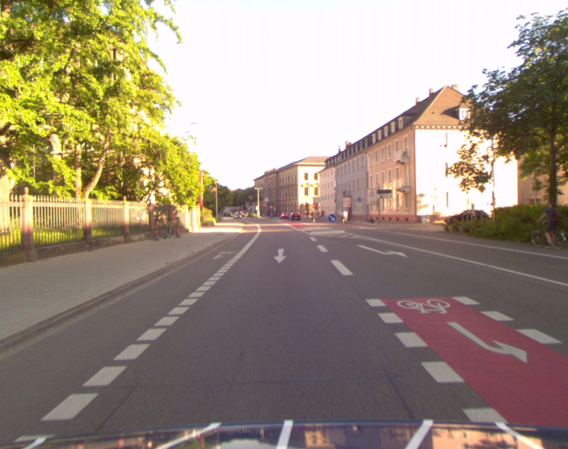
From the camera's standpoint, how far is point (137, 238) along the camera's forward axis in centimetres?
2132

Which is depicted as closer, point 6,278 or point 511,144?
point 6,278

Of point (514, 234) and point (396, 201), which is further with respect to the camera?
point (396, 201)

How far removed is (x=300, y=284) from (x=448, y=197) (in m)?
42.3

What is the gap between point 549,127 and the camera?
64.7 ft

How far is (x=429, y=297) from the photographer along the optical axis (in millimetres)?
7706

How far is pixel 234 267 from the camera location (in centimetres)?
1303

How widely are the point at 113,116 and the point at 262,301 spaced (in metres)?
14.1

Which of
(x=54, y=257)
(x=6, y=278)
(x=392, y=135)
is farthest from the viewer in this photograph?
(x=392, y=135)

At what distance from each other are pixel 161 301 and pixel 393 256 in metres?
8.75

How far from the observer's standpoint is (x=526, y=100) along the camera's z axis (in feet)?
54.6

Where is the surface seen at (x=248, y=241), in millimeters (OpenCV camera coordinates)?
(-2008, 987, 23861)

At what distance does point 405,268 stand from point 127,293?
723 centimetres

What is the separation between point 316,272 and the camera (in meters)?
11.4

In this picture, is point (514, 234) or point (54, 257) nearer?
point (54, 257)

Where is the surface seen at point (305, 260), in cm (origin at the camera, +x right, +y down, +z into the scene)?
(76, 123, 1436)

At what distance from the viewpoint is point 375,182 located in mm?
62350

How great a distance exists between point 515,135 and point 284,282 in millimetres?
16559

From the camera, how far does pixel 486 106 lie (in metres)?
17.9

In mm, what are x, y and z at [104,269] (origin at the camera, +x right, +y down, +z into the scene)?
(-5286, 1315, 12330)

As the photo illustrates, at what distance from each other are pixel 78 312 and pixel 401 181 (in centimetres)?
4561

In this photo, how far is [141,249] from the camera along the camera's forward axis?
18.2 meters

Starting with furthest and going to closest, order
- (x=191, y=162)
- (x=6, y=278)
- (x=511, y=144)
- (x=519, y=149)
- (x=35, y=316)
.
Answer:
(x=191, y=162) → (x=511, y=144) → (x=519, y=149) → (x=6, y=278) → (x=35, y=316)
